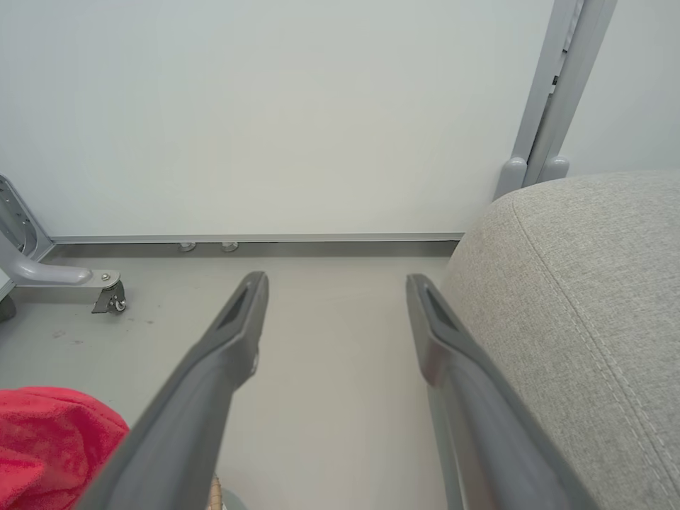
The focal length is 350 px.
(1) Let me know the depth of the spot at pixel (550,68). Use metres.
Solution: 0.501 m.
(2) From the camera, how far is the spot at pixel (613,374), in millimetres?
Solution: 200 mm.
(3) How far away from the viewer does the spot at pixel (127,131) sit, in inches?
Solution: 22.3 in.
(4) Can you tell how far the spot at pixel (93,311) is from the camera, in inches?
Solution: 23.9 in.
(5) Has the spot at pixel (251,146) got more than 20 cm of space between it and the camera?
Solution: Yes.
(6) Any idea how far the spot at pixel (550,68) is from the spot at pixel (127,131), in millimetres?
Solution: 668 mm.
